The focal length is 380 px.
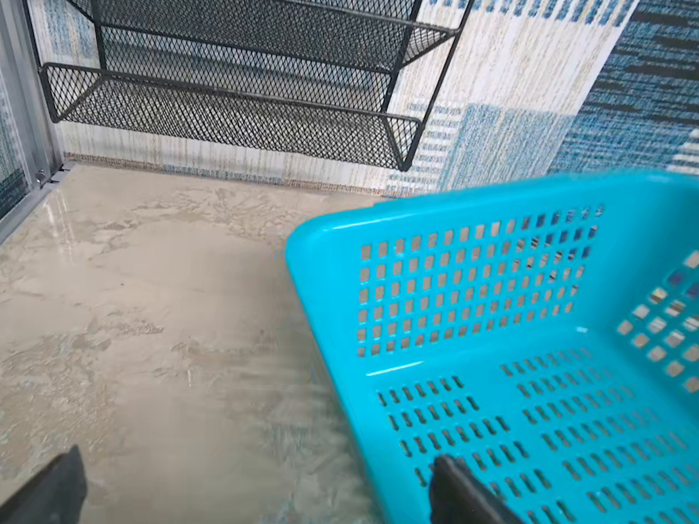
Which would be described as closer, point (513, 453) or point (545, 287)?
point (513, 453)

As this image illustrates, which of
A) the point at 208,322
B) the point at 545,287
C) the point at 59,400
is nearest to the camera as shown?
the point at 59,400

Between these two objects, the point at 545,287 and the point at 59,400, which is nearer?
the point at 59,400

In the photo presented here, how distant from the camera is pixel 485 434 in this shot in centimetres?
24.4

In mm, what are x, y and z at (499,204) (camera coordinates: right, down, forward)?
(80, -31, 240)

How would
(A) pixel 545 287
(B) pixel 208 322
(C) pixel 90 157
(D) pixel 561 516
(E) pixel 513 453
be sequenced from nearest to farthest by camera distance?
(D) pixel 561 516, (E) pixel 513 453, (B) pixel 208 322, (A) pixel 545 287, (C) pixel 90 157

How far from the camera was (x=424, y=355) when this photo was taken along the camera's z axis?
0.28 metres

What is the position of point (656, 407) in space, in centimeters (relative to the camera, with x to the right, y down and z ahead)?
(17.5, 8.1, 27.8)

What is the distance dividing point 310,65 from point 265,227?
0.576 ft

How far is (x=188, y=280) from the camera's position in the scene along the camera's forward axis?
0.948 ft

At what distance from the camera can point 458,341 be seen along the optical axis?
11.08 inches

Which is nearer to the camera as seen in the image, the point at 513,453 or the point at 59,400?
the point at 59,400

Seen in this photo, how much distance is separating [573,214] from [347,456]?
0.19 meters

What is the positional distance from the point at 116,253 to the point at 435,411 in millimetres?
270

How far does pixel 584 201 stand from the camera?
26.6cm

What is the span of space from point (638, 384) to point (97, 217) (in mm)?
434

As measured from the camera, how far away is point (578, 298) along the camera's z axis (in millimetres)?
305

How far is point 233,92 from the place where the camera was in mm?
404

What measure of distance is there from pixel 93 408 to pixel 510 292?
10.65 inches

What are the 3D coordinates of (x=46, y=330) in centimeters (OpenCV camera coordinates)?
(-20.6, 4.5, 21.6)

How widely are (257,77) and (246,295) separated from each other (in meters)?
0.24

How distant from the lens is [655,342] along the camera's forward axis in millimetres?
288

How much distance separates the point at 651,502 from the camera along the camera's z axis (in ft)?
0.76
